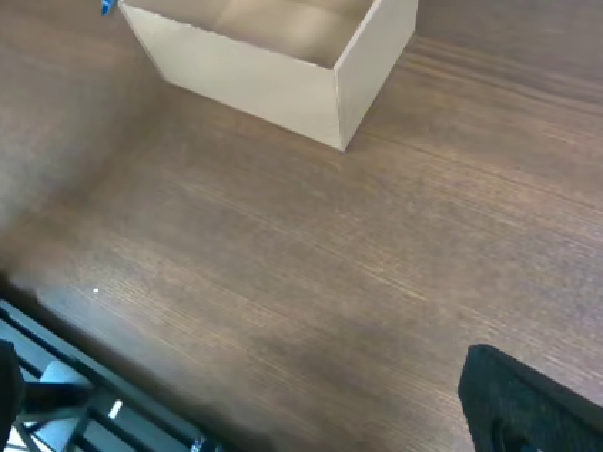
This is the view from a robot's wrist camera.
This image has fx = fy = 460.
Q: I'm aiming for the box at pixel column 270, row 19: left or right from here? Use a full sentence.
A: To grasp the box, the jaws have to slide right.
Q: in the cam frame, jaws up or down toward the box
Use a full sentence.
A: Per the wrist feed, pointing the jaws at the box needs a move up.
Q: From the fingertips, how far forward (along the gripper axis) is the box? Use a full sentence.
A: The box lies ahead of the gripper tips, along the gripper axis, by 0.412 m.
